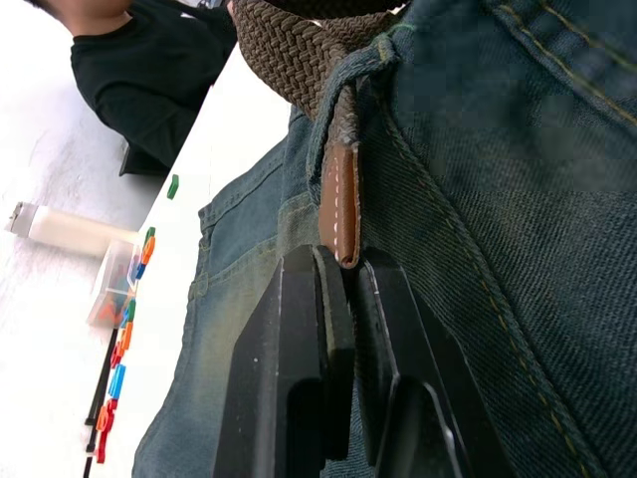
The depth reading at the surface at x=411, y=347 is 63 millimetres.
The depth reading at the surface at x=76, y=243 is 729 millimetres.
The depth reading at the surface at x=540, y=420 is 81 millimetres.
